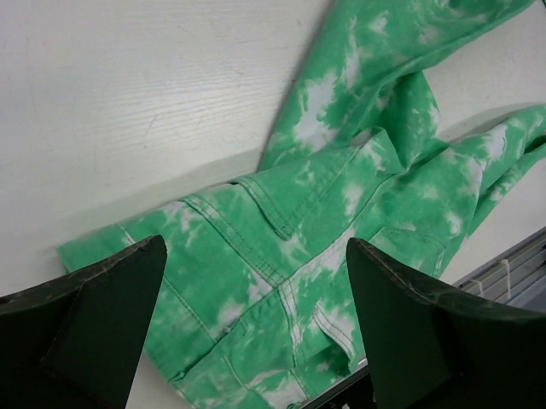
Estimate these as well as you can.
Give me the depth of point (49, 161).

229 mm

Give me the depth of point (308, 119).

308 mm

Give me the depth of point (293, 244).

254 mm

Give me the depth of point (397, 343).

91 mm

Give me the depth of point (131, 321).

115 mm

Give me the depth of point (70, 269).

218 mm

